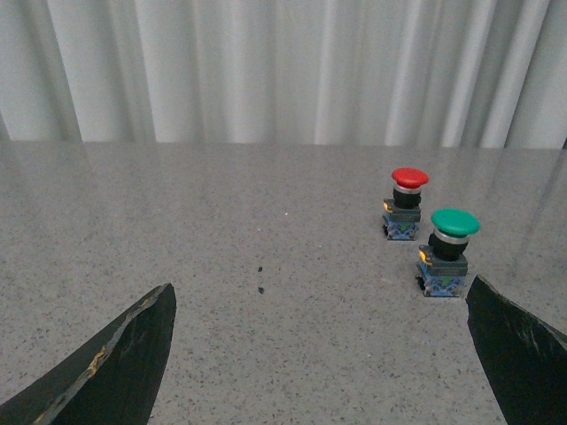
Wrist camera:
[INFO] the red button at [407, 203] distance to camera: 0.38m
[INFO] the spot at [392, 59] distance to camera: 0.63m
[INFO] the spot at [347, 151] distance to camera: 0.67m
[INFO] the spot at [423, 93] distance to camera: 0.66m
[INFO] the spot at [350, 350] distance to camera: 0.27m
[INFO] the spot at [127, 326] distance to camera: 0.08m
